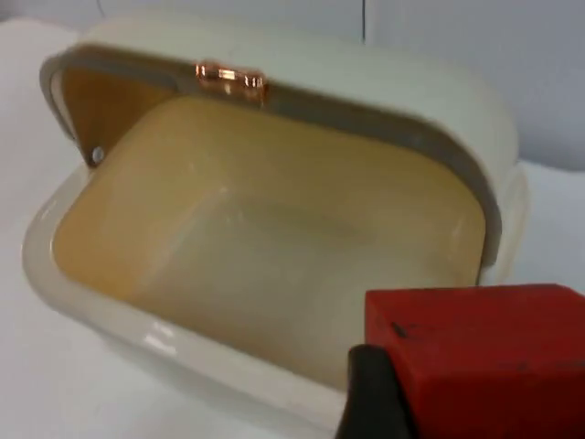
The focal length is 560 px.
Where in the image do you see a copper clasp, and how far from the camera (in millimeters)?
(230, 77), 334 millimeters

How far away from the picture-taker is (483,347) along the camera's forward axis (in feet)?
0.321

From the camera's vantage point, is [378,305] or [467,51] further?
[467,51]

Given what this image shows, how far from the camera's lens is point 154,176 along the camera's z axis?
53.7cm

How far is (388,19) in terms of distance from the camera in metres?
0.576

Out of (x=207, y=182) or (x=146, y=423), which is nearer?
(x=146, y=423)

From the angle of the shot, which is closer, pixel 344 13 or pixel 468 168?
pixel 468 168

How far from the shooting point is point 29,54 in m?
0.856

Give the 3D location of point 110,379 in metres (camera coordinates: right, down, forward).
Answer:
(-0.160, 0.127, 0.496)

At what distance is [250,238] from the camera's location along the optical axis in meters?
0.573

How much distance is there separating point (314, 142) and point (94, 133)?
18.9 cm

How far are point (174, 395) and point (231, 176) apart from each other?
0.235 metres

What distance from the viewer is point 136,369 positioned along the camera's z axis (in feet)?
1.635

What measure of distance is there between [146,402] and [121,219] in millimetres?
162

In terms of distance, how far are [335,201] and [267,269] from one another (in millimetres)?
96

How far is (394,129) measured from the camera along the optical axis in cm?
30.1

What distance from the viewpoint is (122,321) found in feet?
1.222

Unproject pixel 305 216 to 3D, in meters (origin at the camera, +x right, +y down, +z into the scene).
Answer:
(0.015, -0.020, 0.583)
